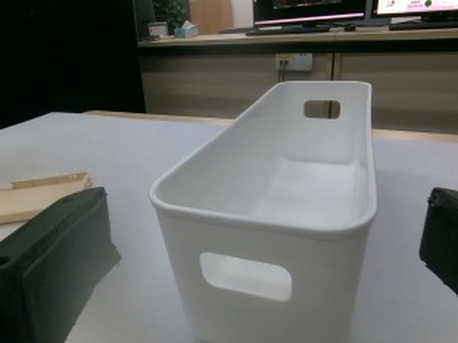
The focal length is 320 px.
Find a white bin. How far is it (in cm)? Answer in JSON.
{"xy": [264, 202], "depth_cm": 31.1}
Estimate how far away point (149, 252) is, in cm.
25.8
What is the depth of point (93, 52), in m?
1.470
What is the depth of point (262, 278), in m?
0.226
